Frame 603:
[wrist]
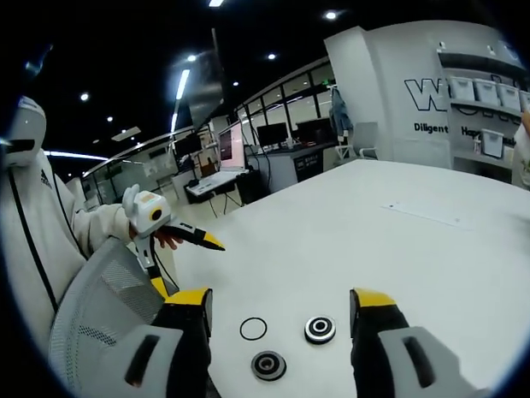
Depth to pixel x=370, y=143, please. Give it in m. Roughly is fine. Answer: roughly 2.0 metres
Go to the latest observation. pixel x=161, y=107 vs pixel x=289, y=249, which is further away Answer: pixel x=161, y=107
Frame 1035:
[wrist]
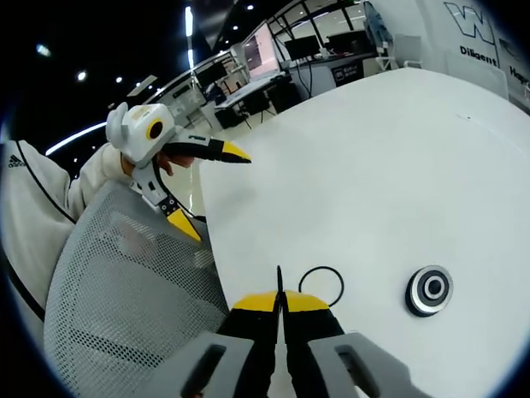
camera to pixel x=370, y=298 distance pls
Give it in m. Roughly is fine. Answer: roughly 0.1 metres
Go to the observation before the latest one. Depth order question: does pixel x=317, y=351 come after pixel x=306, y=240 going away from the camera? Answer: no
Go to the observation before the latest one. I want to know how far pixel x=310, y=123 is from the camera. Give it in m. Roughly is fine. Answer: roughly 3.2 metres
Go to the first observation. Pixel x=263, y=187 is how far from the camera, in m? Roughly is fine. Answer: roughly 2.9 metres
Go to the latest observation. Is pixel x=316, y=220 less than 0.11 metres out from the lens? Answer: no
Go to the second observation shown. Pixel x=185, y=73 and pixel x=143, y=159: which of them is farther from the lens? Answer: pixel x=185, y=73
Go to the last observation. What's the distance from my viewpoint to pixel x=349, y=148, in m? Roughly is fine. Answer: roughly 0.3 metres
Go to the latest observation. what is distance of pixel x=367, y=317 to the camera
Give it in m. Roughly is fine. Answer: roughly 0.1 metres
